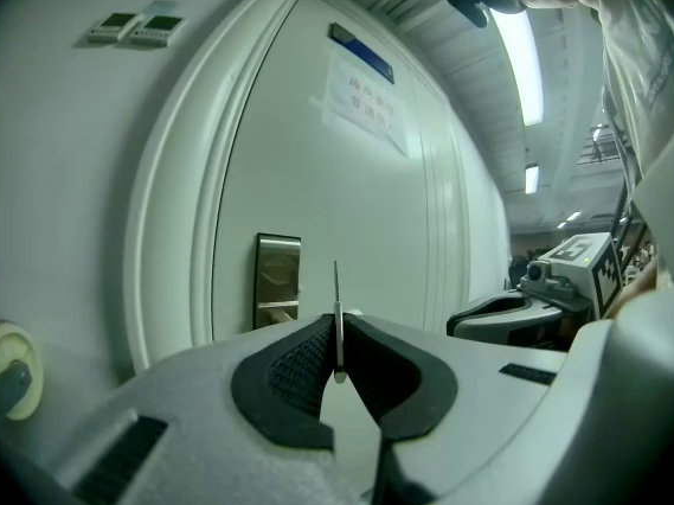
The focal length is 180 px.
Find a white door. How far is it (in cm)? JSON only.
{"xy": [350, 196], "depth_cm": 36.2}
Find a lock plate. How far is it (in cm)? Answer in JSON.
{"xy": [277, 279], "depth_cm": 25.6}
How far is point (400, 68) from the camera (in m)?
0.601
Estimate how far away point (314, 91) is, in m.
0.332
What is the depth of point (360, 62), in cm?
43.8
